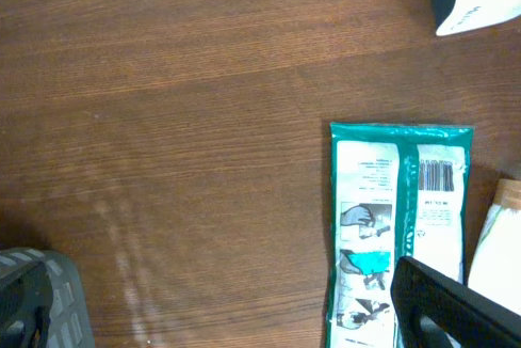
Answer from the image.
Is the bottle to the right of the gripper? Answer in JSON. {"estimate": true}
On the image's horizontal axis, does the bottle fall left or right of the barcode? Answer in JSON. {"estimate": "right"}
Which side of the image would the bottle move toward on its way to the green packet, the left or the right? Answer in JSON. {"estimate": "left"}
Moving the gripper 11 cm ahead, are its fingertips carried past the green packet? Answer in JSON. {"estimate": false}
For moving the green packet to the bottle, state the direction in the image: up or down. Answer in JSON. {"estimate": "down"}
